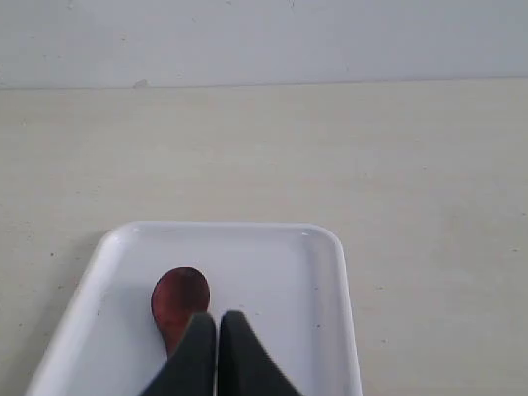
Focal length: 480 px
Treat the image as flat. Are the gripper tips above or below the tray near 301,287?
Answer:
Below.
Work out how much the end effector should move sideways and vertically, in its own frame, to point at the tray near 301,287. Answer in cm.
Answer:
6.3 cm right; 10.4 cm down.
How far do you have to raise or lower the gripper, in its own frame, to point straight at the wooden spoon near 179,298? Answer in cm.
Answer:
9.9 cm down.
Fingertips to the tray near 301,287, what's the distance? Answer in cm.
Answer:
Around 25.2 cm.
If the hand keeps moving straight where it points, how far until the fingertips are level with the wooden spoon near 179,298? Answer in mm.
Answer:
Around 195 mm.
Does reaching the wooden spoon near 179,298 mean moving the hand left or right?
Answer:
Left.
